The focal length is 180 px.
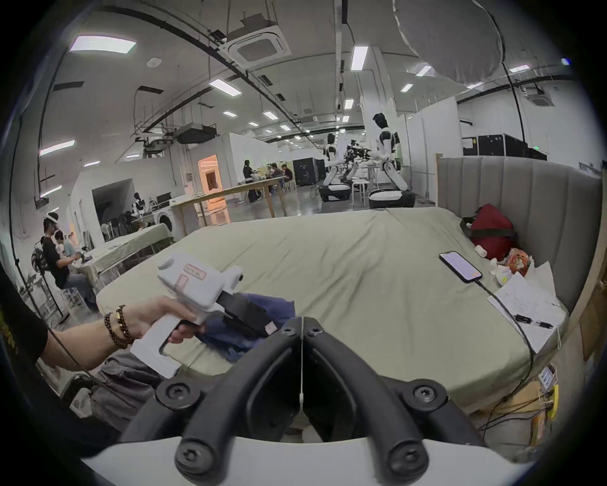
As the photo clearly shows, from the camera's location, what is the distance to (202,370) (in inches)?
9.89

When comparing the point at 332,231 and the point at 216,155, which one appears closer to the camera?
the point at 332,231

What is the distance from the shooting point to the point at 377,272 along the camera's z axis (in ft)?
1.595

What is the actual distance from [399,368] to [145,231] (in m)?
2.577

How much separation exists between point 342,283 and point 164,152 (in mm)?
9065

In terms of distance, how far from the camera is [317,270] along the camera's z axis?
21.78 inches

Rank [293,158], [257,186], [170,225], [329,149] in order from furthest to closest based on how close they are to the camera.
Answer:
[293,158] → [329,149] → [170,225] → [257,186]

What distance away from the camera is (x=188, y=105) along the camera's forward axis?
5239 mm

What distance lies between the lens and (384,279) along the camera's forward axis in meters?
0.449

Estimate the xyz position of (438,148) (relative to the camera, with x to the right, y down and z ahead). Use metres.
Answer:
(2.184, -1.532, 2.109)

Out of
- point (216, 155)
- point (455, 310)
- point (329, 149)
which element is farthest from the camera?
point (216, 155)

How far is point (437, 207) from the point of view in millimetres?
965

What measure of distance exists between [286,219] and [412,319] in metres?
1.058

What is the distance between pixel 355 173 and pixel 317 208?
2.100 metres

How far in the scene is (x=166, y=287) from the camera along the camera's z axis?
0.223 metres

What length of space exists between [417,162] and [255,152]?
7083 millimetres

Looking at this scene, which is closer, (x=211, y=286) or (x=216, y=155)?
(x=211, y=286)

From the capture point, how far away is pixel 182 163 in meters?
6.242

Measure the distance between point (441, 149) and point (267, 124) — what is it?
7.788 meters

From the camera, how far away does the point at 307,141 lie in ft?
24.314

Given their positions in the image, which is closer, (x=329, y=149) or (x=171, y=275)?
(x=171, y=275)

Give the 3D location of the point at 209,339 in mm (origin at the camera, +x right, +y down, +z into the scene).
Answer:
(-197, 203, 309)

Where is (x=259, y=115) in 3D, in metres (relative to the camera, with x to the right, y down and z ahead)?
(-2.115, -6.104, 7.027)
